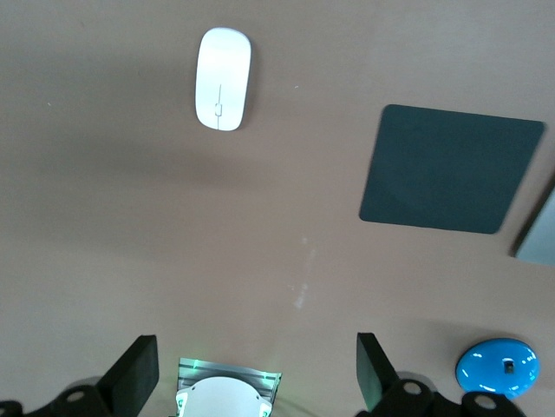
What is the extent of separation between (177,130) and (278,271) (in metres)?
0.258

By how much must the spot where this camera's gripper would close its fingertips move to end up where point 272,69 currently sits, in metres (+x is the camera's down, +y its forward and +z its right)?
(-0.229, 0.228, 0.002)

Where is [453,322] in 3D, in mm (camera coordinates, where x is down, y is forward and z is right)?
(191, 577, 299)

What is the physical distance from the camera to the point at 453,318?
571 millimetres

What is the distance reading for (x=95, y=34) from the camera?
37.9 centimetres

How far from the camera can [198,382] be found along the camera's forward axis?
0.641m

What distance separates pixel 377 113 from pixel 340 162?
0.076m

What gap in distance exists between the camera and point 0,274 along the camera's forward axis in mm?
550

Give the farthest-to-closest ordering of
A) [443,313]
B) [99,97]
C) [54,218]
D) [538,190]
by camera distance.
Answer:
[443,313] → [54,218] → [538,190] → [99,97]

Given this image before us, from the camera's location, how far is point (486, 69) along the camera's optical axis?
0.390 m

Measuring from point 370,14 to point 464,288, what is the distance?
432mm

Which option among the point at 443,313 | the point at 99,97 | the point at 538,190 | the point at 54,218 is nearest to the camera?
the point at 99,97

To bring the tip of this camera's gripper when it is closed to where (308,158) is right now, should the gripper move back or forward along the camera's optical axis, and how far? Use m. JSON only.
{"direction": "forward", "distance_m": 0.279}

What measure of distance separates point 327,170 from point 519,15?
0.265m

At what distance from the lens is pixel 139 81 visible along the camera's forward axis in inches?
15.82

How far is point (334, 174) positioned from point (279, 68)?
0.151 meters

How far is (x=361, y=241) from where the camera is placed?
50.3 centimetres

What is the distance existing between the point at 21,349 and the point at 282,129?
0.654 meters

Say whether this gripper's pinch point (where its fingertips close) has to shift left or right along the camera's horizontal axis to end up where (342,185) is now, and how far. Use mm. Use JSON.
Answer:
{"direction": "right", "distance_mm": 96}

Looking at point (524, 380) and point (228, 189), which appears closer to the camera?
point (228, 189)

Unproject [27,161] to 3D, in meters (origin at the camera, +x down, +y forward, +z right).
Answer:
(-0.070, 0.454, -0.345)

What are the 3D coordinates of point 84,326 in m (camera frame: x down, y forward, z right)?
(0.206, 0.604, -0.354)

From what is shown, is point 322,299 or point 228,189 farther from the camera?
point 322,299

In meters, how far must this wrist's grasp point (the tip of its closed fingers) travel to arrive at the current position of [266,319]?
0.438

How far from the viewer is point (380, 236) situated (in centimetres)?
49.9

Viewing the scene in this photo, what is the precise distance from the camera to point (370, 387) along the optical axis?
0.411 ft
